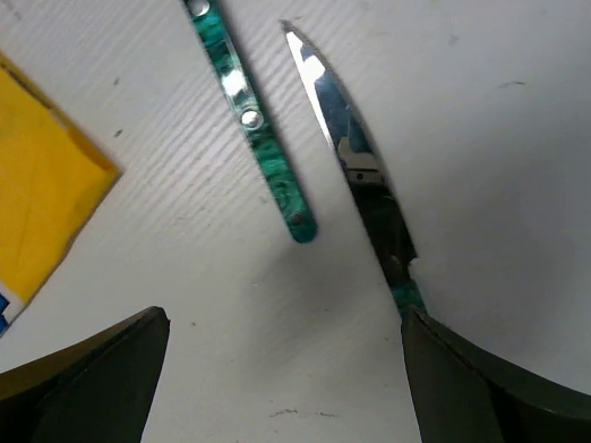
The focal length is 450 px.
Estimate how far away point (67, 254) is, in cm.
22.5
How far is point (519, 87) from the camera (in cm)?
17.4
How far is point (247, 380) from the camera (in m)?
0.234
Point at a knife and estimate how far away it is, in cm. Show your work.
Location: (339, 119)
Edges: (342, 170), (377, 155)
Size in the image = sqrt((377 - 342)^2 + (170 - 155)^2) = 38 px
Physical size ≈ 1.6 cm
Distance from the camera = focal length * physical size / size in the image = 450 * 1.6 / 38 = 18.9 cm
